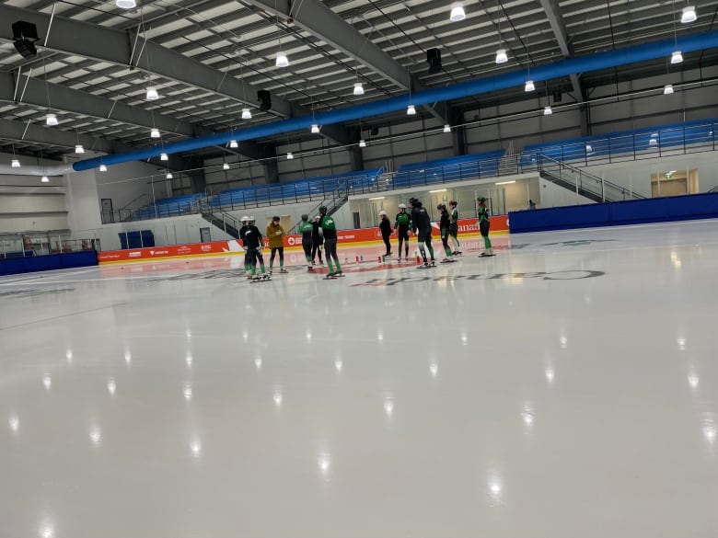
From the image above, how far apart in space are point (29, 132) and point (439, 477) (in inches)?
1321

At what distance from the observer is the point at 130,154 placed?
106ft

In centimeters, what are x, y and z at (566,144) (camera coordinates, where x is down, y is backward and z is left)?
(-755, -2905, -1262)

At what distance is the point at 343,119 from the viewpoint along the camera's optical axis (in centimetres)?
2675

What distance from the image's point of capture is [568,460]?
2.12 metres

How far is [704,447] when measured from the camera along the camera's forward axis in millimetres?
2127

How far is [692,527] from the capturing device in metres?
1.63

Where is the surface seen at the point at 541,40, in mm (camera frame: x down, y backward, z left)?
(-10598, -22188, -8483)

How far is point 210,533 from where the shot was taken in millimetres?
1846

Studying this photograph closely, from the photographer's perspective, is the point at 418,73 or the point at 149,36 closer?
the point at 149,36

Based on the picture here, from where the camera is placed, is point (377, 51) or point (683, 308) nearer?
point (683, 308)

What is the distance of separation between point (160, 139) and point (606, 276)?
1289 inches

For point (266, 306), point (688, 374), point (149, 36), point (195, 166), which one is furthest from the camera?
point (195, 166)

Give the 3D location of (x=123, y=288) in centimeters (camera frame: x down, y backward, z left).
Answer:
(52, -1294, 637)

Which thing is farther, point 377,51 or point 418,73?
point 418,73

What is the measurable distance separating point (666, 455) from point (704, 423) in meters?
0.45

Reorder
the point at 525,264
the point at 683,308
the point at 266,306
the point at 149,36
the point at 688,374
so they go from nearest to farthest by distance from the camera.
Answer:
the point at 688,374 < the point at 683,308 < the point at 266,306 < the point at 525,264 < the point at 149,36

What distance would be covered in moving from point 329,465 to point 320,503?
31 cm

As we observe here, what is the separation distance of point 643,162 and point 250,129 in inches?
867

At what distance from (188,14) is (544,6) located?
40.7 feet

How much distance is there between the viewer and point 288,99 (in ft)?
92.1

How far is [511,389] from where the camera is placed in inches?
119

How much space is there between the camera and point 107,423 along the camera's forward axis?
3.10 meters
